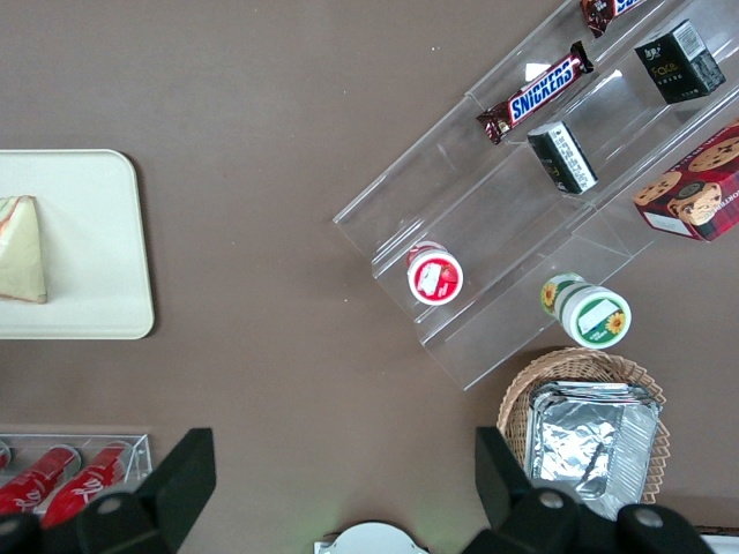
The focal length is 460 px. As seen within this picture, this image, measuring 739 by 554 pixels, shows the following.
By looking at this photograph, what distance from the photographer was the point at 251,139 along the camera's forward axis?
22.84 inches

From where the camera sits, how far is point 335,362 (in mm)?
653

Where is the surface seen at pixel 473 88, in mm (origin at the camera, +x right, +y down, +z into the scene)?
(117, -222, 550)

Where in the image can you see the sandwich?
[21, 247]

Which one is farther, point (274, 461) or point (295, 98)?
point (274, 461)

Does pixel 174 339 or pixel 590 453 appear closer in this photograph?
pixel 590 453

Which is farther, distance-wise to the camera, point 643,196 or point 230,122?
point 230,122

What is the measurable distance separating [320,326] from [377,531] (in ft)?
1.119

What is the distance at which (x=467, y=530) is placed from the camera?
72.2 centimetres

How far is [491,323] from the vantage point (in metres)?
0.596

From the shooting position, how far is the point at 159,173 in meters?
0.595

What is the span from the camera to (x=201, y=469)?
128 mm

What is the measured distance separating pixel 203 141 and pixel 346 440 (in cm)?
46.4

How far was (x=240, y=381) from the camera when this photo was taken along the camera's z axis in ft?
2.186

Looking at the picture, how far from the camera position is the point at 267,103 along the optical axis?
22.41 inches

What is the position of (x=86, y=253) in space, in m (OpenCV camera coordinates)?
(-0.395, -0.028, 0.627)

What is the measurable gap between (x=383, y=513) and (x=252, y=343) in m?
0.337

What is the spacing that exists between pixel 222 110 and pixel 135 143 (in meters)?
0.122
